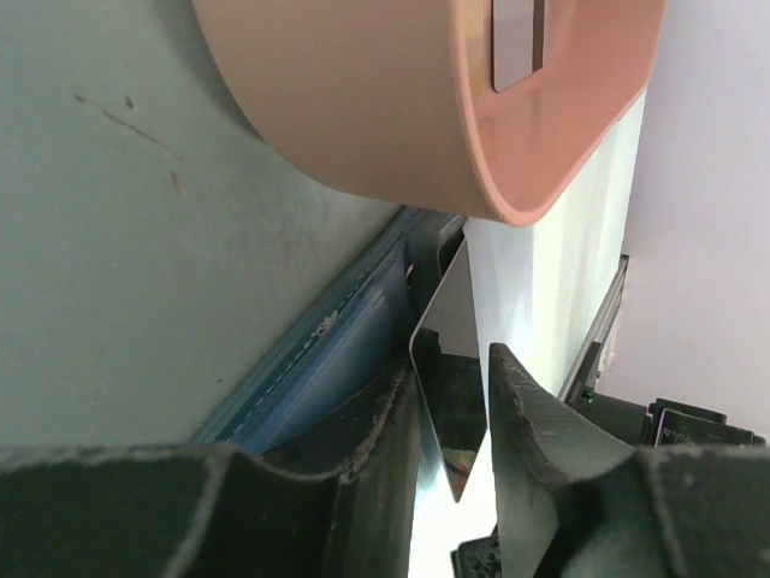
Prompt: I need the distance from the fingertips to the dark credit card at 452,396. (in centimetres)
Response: I'd put it at 1.4 cm.

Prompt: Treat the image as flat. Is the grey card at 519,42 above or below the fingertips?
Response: The grey card at 519,42 appears above the fingertips in the image.

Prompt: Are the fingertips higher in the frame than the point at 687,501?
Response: Yes.

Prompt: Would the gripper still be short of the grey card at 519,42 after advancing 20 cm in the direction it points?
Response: no

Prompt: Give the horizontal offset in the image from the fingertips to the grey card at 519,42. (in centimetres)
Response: About 2.2 cm to the right, I think.

